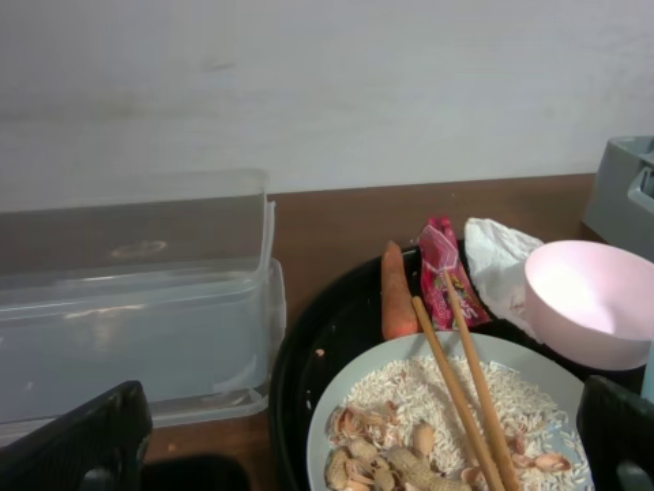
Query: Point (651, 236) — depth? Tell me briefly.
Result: 41.3 cm.
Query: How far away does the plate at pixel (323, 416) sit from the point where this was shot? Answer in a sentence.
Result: I'd estimate 28.4 cm.
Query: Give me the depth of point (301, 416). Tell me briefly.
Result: Roughly 29.8 cm.
